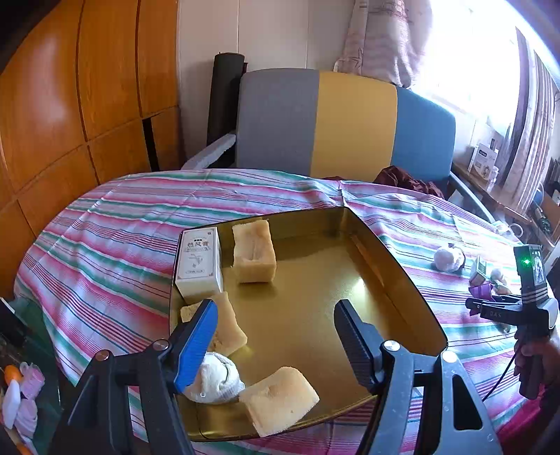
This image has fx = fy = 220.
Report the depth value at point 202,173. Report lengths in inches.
20.8 in
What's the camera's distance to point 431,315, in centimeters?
18.7 cm
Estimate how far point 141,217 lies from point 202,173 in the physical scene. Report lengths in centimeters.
20.5 cm
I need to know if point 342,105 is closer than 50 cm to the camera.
no
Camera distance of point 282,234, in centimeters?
35.5 cm
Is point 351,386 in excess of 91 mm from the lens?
yes
